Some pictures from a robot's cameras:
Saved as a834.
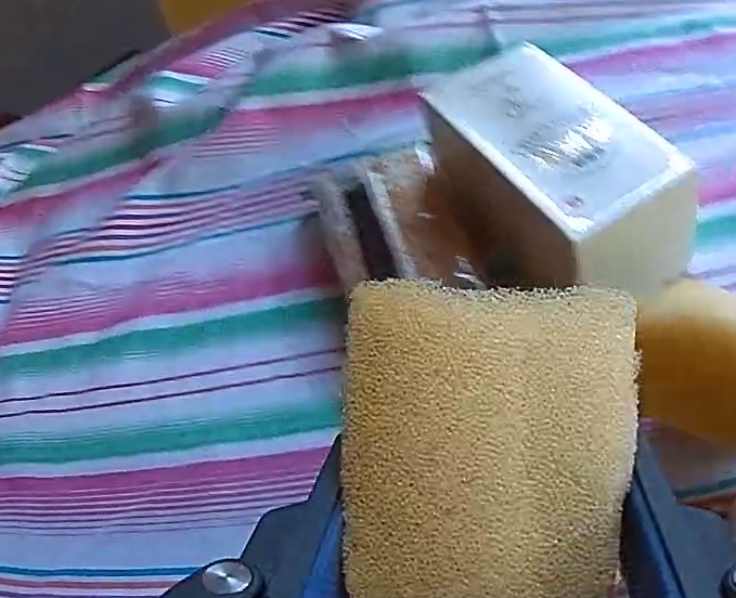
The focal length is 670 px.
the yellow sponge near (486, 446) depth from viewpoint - 9.8 cm
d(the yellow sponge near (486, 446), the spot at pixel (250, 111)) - 26.0 cm
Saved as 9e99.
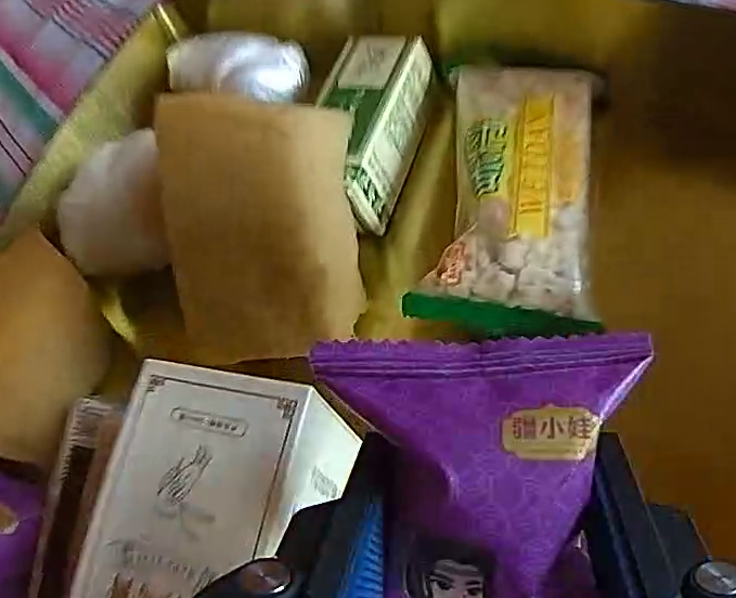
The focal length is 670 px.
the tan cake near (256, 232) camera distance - 17.5 cm
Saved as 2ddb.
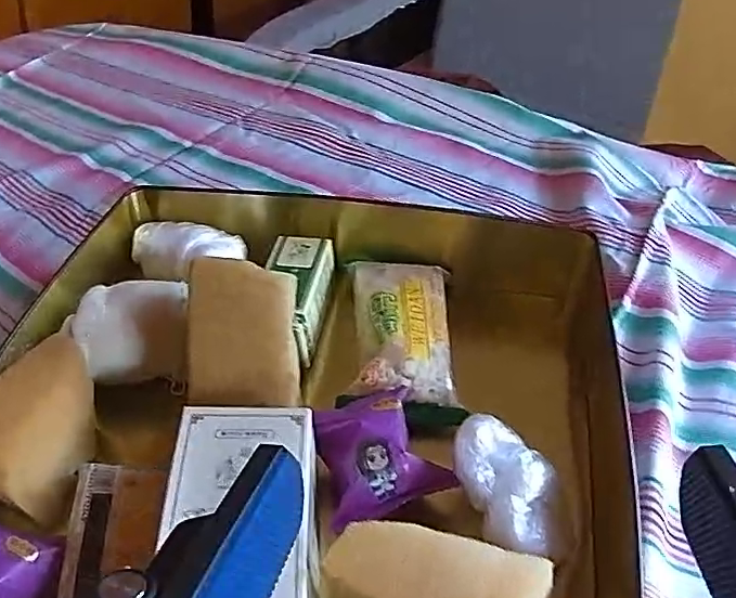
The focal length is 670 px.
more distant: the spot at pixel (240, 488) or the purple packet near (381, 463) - The purple packet near (381, 463)
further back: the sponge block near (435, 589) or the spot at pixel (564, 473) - The spot at pixel (564, 473)
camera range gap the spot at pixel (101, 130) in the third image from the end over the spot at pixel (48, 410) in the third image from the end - 10.3 cm
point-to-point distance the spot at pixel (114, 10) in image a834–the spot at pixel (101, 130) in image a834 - 58.7 cm
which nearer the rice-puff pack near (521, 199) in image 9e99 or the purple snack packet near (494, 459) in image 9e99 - The purple snack packet
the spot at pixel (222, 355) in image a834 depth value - 25.6 cm
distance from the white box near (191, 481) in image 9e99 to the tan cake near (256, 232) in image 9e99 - 6.7 cm
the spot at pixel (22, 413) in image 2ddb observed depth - 24.3 cm
